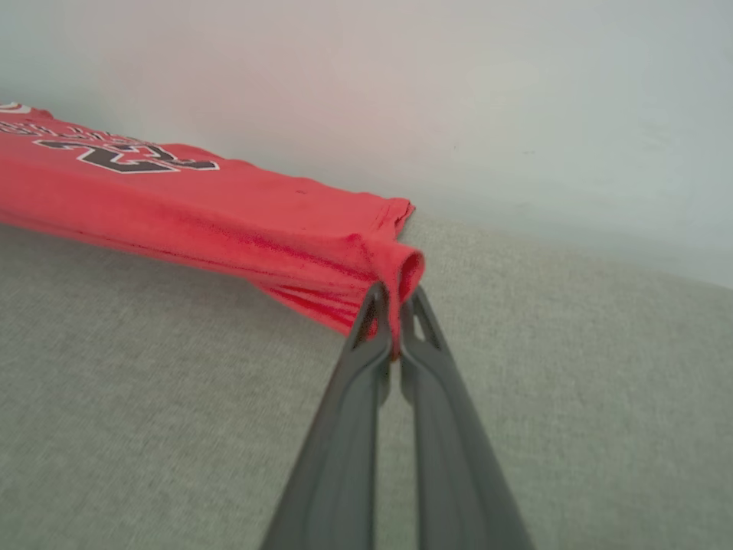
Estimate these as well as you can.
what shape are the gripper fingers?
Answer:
long, tapering to narrow tips
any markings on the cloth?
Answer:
Yes, it has black lettering and numbers outlined in white.
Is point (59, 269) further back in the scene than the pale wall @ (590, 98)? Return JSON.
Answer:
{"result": false}
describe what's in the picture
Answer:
A gripper with two grey fingers is pinching the edge of a red jersey lying on a grey fabric-like surface, with a pale wall behind.
